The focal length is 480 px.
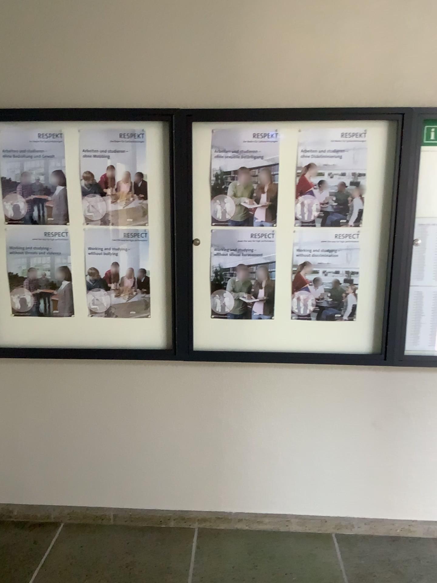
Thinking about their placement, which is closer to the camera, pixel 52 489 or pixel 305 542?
pixel 305 542

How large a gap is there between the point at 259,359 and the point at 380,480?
86 centimetres

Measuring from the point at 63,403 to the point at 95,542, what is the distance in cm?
67

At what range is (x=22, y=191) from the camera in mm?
2201

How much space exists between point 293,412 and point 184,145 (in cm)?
134

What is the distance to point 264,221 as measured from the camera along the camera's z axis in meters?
2.18

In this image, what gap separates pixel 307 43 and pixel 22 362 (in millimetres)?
1949

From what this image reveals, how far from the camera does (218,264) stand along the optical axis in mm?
2221

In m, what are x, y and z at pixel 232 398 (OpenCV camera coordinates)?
(0.07, 0.55, 2.34)

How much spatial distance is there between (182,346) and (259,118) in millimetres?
1083

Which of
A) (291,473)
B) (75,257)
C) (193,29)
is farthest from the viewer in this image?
(291,473)

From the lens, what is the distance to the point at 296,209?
216 centimetres

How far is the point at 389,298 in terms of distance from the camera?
216 cm

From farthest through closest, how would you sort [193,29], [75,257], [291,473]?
[291,473] > [75,257] > [193,29]

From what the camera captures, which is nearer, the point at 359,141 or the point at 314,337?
the point at 359,141

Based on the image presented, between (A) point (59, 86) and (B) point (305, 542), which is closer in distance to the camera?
(A) point (59, 86)

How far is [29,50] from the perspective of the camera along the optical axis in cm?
210

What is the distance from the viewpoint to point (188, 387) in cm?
234

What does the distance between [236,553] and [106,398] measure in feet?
3.09

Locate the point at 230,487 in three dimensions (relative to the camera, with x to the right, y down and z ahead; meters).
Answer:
(0.06, 1.01, 2.42)

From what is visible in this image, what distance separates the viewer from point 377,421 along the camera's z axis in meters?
2.32

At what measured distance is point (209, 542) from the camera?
230cm

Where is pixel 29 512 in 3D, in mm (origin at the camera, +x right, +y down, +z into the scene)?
(-957, 1157, 2461)
